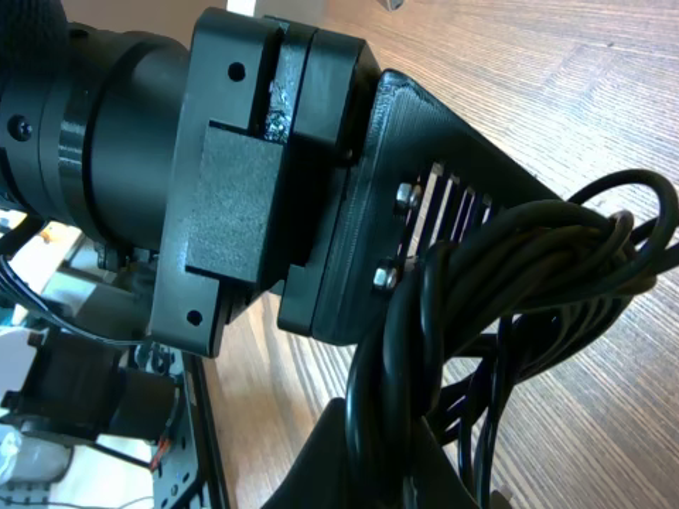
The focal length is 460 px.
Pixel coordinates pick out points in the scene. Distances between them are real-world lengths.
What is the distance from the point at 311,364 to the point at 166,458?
0.179m

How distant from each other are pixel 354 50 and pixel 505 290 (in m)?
0.054

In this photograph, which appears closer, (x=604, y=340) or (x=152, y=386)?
(x=604, y=340)

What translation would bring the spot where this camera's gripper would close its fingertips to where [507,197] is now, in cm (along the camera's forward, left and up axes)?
(1.4, -3.3, 4.9)

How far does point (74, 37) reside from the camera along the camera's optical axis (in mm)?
121

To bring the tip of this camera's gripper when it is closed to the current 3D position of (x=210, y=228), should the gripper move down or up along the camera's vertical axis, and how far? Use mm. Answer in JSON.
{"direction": "up", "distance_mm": 40}

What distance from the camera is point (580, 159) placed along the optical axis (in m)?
0.275

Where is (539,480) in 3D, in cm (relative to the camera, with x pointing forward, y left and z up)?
(22.1, -10.1, -11.3)

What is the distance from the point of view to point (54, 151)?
113 millimetres

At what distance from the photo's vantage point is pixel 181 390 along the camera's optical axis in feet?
1.525

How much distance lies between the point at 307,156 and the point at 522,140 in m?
0.265

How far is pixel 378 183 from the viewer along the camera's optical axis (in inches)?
4.04

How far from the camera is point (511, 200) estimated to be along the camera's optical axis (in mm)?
109

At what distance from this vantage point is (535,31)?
0.351 meters

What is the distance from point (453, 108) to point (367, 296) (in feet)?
1.042

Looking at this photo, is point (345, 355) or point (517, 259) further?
point (345, 355)

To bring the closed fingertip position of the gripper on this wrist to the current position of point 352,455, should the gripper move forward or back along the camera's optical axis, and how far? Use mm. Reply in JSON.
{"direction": "back", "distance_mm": 25}

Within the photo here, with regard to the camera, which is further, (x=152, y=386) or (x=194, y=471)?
(x=152, y=386)

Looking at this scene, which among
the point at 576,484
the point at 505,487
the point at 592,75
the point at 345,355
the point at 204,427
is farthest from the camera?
the point at 204,427

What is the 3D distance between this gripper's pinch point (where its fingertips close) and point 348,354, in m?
0.266

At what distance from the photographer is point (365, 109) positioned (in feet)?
0.324

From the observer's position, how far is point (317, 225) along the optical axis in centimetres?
10.7

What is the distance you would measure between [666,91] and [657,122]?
0.069 feet

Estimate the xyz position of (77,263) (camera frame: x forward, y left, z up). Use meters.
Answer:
(2.195, 1.197, -0.042)

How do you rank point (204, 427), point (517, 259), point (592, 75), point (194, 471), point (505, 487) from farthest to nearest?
point (204, 427), point (194, 471), point (592, 75), point (505, 487), point (517, 259)

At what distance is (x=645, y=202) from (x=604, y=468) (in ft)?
0.457

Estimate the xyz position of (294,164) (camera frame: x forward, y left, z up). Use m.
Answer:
(0.094, 0.009, 0.018)
